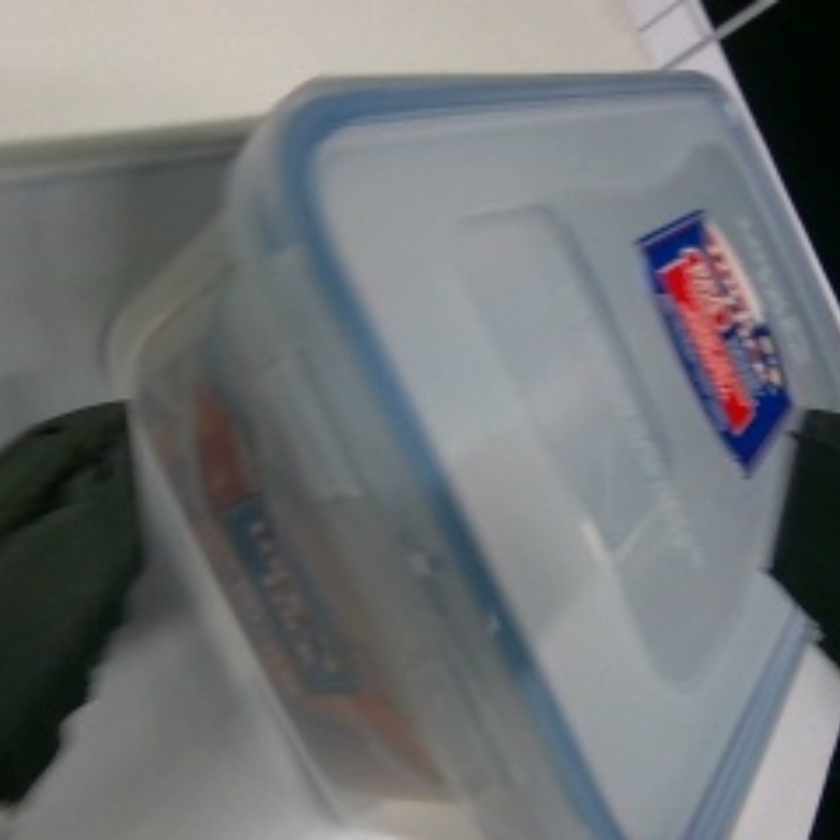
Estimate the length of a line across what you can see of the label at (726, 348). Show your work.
Physical size ≈ 5.0 cm
Edge pixels: (670, 226), (768, 436)
Size in the image = √((768 - 670)² + (436 - 226)²) = 232 px
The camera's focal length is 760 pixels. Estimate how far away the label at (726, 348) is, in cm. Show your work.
Distance = focal length · physical size / size in the image = 760 · 5.0 / 232 = 16.4 cm
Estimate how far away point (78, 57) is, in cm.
14.3
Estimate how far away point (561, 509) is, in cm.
10.9
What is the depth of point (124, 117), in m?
0.15
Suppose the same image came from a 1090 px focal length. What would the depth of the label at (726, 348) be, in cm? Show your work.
Distance = focal length · physical size / size in the image = 1090 · 5.0 / 232 = 23.5 cm
